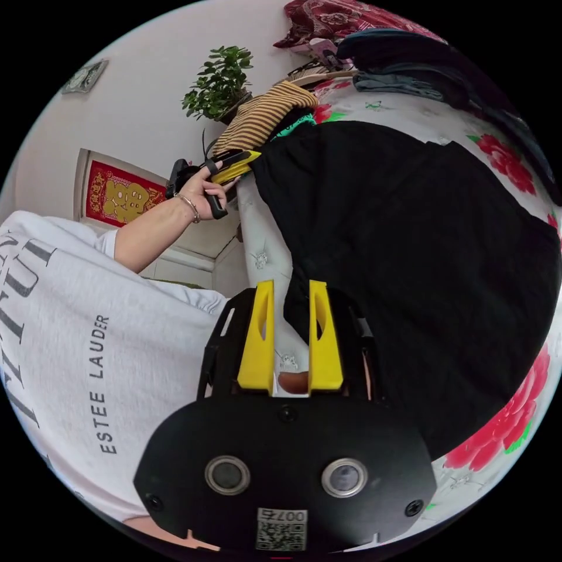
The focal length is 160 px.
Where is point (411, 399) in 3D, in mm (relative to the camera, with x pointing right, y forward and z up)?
(147, 125, -129)

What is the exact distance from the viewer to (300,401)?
4.8cm

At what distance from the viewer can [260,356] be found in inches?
2.76

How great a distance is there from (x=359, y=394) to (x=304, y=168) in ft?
1.155

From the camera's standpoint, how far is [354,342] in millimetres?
74

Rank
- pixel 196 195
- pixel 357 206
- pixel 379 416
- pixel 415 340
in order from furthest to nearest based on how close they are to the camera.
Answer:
pixel 196 195 > pixel 357 206 > pixel 415 340 > pixel 379 416

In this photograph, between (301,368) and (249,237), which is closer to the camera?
(301,368)

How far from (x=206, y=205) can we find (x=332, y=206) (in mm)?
266

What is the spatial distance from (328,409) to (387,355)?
0.162m

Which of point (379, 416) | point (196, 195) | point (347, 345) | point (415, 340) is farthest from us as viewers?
point (196, 195)

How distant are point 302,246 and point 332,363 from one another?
21.1 centimetres

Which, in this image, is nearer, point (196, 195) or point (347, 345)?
point (347, 345)

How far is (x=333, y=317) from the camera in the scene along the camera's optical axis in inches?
3.42

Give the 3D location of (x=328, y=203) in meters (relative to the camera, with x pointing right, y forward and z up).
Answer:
(0.073, 0.233, 0.129)

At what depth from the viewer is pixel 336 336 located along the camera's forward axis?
77mm

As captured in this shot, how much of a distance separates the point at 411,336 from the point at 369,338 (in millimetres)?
129

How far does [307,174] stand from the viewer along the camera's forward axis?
0.270 meters

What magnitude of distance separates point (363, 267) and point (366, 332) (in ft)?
0.463

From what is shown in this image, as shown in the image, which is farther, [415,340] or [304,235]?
[304,235]

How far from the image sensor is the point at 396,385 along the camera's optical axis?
142mm

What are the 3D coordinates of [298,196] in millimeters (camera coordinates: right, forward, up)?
(29, 268, 160)

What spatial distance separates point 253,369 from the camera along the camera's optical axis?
2.54 inches

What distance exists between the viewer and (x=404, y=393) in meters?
0.133
